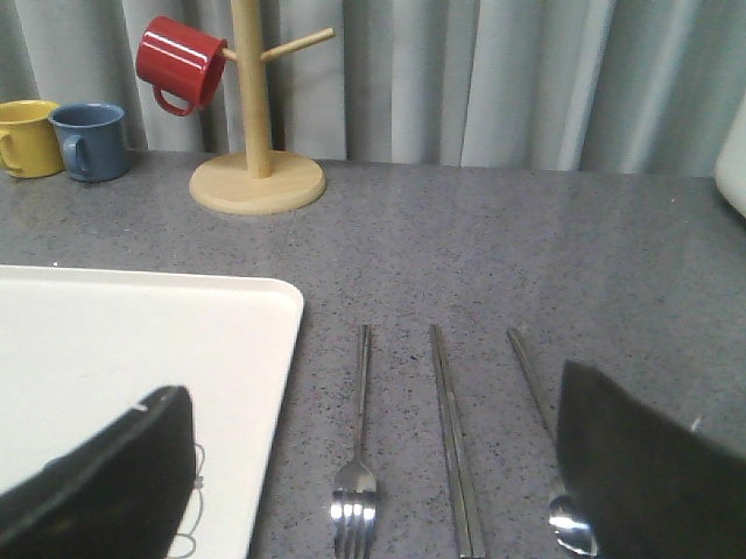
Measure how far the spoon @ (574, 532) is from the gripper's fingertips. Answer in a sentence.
The spoon @ (574, 532) is located 24.8 cm from the end effector's fingertips.
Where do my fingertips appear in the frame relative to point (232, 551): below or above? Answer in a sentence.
In the frame, the fingertips are above point (232, 551).
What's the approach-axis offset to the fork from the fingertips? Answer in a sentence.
The approach depth from the fingertips to the fork is about 16.0 cm.
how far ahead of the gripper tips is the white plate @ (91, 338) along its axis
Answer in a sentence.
The gripper's remaining advance to be level with the white plate @ (91, 338) is 28.1 cm.
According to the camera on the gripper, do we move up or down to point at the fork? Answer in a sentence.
Going by the hand-eye camera, the hand must shift toward the fork down.
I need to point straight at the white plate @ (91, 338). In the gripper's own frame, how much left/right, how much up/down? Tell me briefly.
It's 21.0 cm to the left and 12.8 cm down.
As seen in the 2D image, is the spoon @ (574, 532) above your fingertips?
No.
